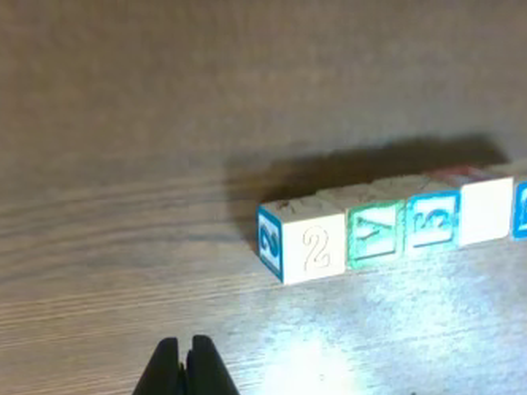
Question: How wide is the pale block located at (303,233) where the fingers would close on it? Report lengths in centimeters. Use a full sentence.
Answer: The physical width of the pale block located at (303,233) comes out to 3.9 centimeters.

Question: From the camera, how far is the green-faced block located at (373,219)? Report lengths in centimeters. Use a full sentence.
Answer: The estimated depth of the green-faced block located at (373,219) from the camera is 23.0 centimeters.

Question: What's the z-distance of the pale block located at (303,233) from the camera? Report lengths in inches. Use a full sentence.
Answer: The camera is separated from the pale block located at (303,233) by 8.8 inches.

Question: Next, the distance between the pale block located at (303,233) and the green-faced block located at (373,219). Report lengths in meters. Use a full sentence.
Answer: The 3D distance between the pale block located at (303,233) and the green-faced block located at (373,219) comes to 0.034 meters.

